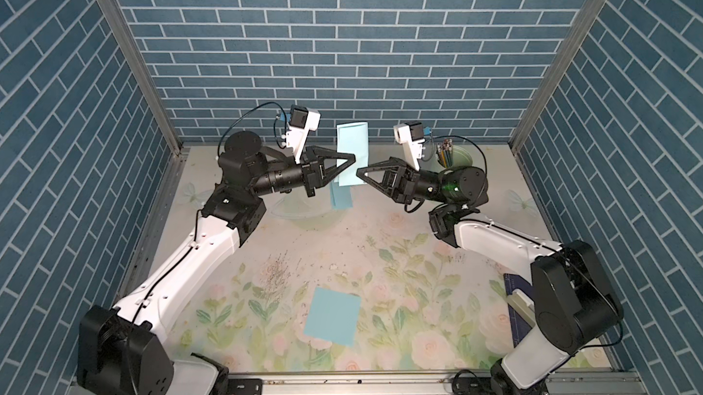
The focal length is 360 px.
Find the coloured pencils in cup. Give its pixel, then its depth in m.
(443, 150), 0.981 m
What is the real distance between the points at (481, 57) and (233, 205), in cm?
82.2
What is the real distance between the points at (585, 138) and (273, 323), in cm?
92.6
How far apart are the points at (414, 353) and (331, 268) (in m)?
0.280
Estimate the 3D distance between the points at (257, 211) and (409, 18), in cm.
66.4
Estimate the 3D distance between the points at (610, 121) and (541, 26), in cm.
30.6
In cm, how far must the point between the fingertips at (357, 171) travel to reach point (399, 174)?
7.7
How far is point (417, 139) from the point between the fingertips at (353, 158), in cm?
12.2
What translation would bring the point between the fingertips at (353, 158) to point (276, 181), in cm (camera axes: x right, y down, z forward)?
-13.4, 4.2, -4.3
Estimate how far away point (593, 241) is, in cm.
90.9
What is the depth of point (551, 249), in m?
0.509
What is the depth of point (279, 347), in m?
0.818
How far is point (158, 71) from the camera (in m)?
1.049
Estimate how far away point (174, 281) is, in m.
0.461
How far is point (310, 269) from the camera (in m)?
0.943
